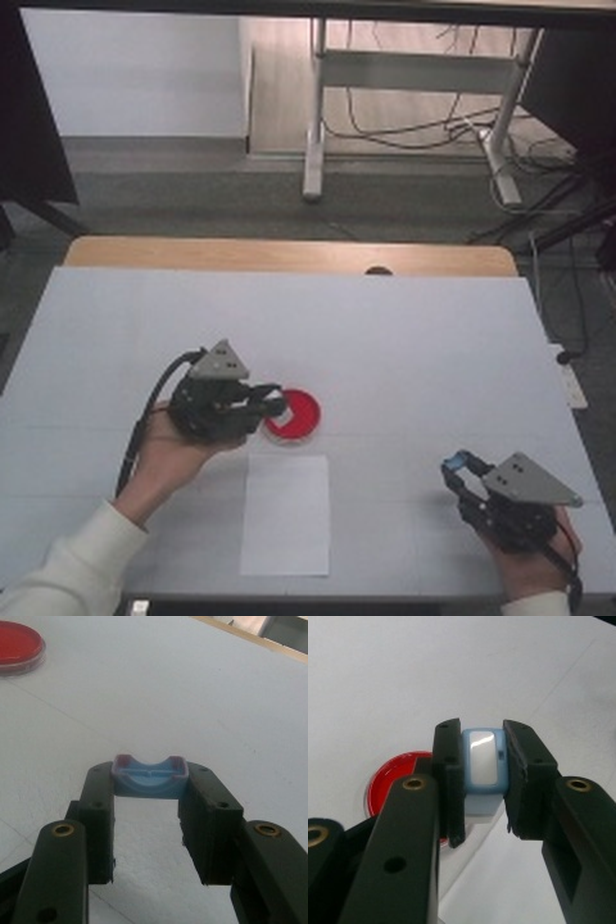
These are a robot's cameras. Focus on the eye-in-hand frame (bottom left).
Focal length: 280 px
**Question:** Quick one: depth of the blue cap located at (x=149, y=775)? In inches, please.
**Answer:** Around 3.3 in.

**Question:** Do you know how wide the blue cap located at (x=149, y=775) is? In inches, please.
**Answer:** My estimate is 0.4 in.

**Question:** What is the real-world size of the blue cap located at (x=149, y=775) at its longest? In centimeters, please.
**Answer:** 2.2 cm or so.

